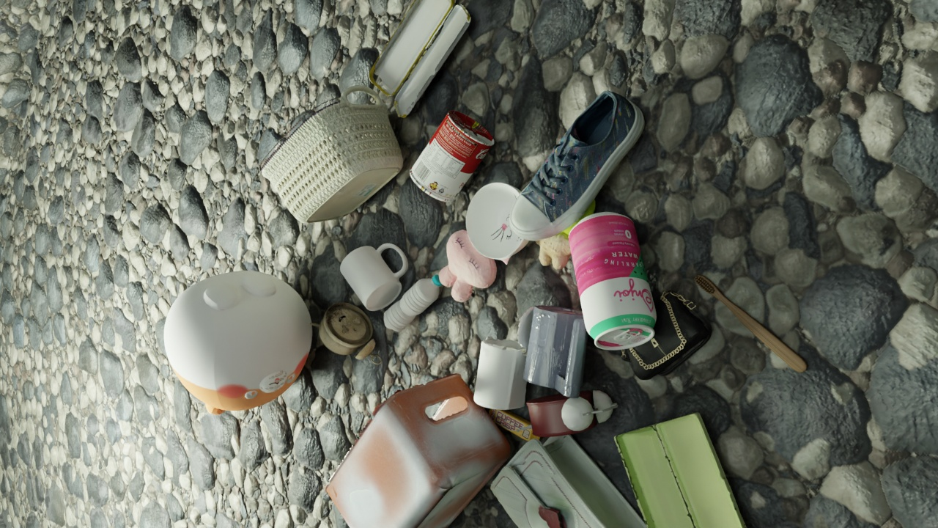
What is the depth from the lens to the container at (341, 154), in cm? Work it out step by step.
Edges: (279, 199), (388, 112)
Actual span across the line of sight ≈ 24.4 cm
Span in pixels = √((388 - 279)² + (199 - 112)²) = 139 px
Focal length ≈ 670 px
Distance from the camera = focal length · actual span / span in pixels = 670 · 24.4 / 139 = 117.6 cm
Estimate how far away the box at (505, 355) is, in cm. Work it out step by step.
Edges: (528, 309), (522, 407)
Actual span across the line of sight ≈ 14.7 cm
Span in pixels = √((528 - 522)² + (407 - 309)²) = 98 px
Distance from the camera = focal length · actual span / span in pixels = 670 · 14.7 / 98 = 100.5 cm
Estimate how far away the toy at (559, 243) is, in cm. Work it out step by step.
Edges: (539, 249), (595, 208)
Actual span across the line of sight ≈ 9.9 cm
Span in pixels = √((595 - 539)² + (249 - 208)²) = 69 px
Distance from the camera = focal length · actual span / span in pixels = 670 · 9.9 / 69 = 96.1 cm
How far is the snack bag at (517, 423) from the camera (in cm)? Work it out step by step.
Edges: (490, 410), (538, 439)
Actual span across the line of sight ≈ 8.6 cm
Span in pixels = √((538 - 490)² + (439 - 410)²) = 56 px
Distance from the camera = focal length · actual span / span in pixels = 670 · 8.6 / 56 = 102.9 cm
